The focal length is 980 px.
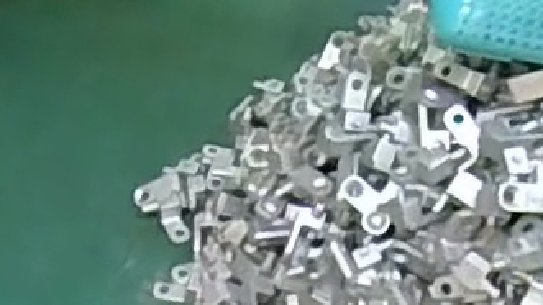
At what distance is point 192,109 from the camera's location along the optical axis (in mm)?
521

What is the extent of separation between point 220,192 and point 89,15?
190mm

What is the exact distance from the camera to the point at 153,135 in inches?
19.70

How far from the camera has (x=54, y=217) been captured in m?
0.448

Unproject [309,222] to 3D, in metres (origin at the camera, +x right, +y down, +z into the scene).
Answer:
(0.015, 0.027, 0.390)

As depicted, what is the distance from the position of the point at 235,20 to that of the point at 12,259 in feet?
0.722

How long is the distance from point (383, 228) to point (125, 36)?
251 mm

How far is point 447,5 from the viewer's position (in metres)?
0.346

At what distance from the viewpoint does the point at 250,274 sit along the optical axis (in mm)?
403

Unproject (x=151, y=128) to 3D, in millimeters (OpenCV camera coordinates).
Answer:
(-62, -12, 504)

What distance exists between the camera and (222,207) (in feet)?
1.435

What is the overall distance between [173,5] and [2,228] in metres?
0.206

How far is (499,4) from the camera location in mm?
345

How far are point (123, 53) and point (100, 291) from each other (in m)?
0.180

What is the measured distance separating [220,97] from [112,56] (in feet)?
0.227

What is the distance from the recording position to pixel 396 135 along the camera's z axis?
0.377 metres

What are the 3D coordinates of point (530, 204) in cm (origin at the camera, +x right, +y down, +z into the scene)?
(8.6, 1.7, 33.6)

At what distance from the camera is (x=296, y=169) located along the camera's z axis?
15.83 inches
